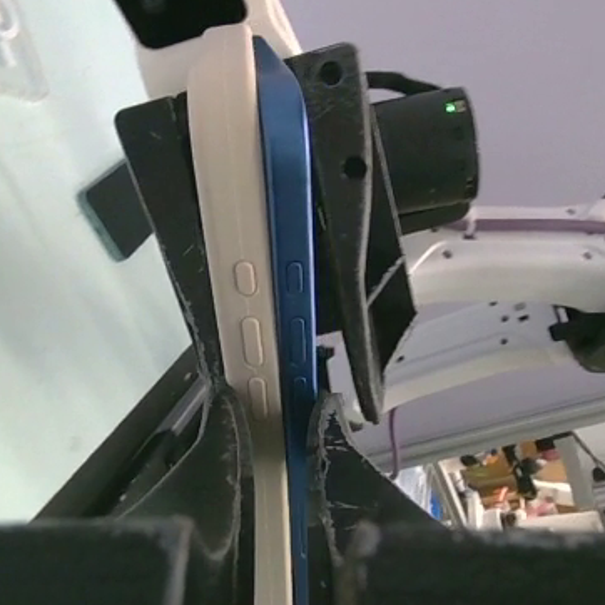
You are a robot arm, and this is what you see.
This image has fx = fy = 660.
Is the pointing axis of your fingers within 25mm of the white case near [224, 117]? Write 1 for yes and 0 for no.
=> 0
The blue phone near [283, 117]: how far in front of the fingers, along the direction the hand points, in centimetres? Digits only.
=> 2.3
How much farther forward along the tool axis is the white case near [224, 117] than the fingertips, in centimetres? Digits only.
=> 2.1
